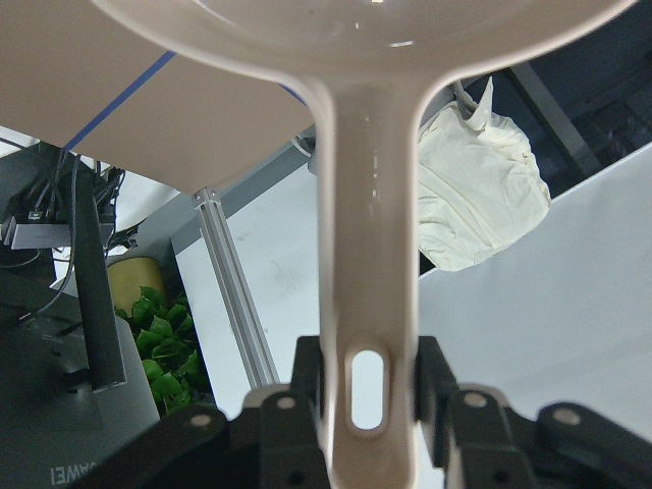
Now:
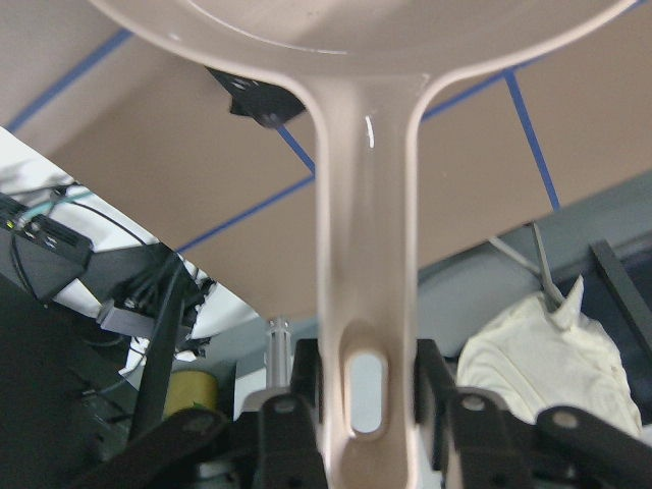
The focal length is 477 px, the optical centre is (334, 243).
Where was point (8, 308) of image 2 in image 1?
out of view
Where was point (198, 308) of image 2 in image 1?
[113, 201]
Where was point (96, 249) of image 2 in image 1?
out of view
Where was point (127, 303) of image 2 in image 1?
[31, 216]
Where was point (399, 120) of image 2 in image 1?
moved
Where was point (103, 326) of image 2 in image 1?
[14, 246]
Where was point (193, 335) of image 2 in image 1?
[117, 229]
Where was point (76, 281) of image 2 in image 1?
out of view
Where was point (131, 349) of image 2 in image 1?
[56, 260]
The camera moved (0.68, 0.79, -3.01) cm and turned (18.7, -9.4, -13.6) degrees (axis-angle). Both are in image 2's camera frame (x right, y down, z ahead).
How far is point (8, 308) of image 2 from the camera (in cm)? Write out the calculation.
In image 1: out of view, so can't triangulate
Depth by eye ~ 57.0 cm
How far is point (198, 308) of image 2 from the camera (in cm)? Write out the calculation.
In image 1: (113, 201)
Lens distortion: small
With the camera's turn undone = (113, 201) rotated by (-18.7, 9.4, 13.6) degrees = (198, 316)
Parallax in y = 316 - 308 = 8 px, too small to triangulate
Depth by eye ~ 83.4 cm
